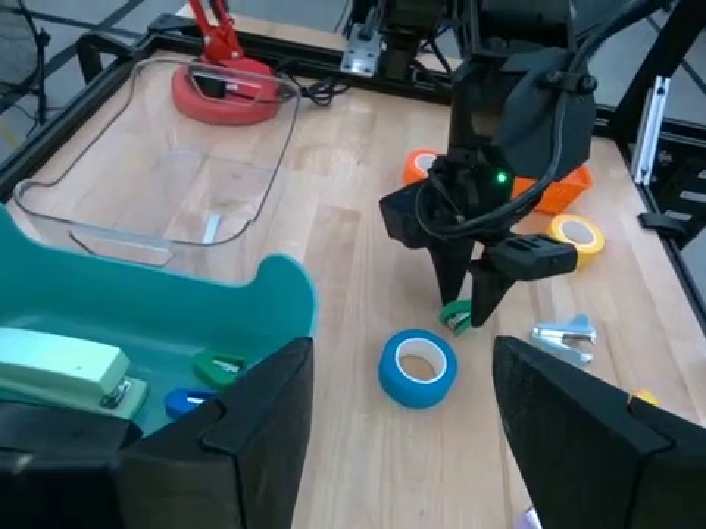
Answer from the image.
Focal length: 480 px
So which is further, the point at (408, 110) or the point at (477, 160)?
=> The point at (408, 110).
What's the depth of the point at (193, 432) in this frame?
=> About 63 millimetres.
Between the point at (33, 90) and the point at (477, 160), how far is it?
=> About 2195 millimetres.
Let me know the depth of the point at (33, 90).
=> About 1934 millimetres.
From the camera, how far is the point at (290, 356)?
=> About 94 millimetres.
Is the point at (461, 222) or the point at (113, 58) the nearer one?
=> The point at (461, 222).
